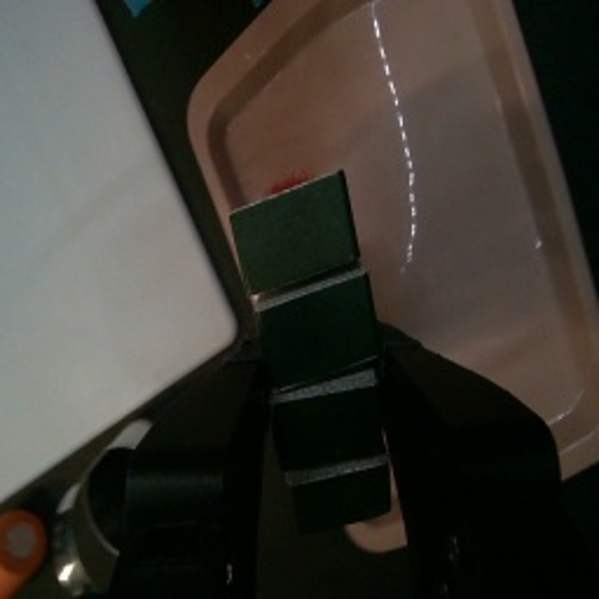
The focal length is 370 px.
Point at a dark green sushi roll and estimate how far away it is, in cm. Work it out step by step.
Location: (300, 246)
Edge pixels: (266, 364), (378, 342)
Span in pixels = sqrt((378 - 266)^2 + (364 - 342)^2) = 114 px
Physical span: about 3.4 cm
Distance from the camera = focal length * physical span / span in pixels = 370 * 3.4 / 114 = 11.0 cm
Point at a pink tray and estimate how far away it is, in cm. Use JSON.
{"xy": [466, 211], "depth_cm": 18.7}
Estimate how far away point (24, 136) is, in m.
0.212
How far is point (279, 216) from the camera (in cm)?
10.6
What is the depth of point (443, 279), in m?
0.194
